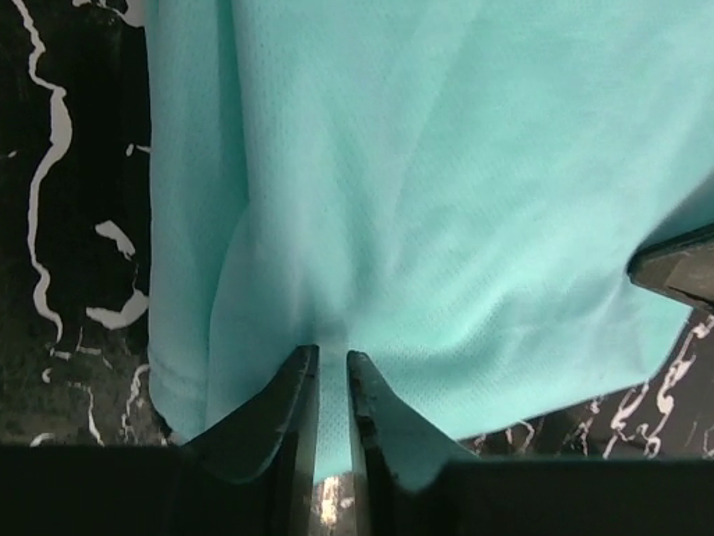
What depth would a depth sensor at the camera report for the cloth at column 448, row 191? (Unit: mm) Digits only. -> 155
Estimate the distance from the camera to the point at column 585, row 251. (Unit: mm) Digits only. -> 200
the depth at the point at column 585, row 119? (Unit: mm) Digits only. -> 174
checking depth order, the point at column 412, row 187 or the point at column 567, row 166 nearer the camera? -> point at column 412, row 187
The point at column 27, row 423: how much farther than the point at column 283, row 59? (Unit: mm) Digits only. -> 21
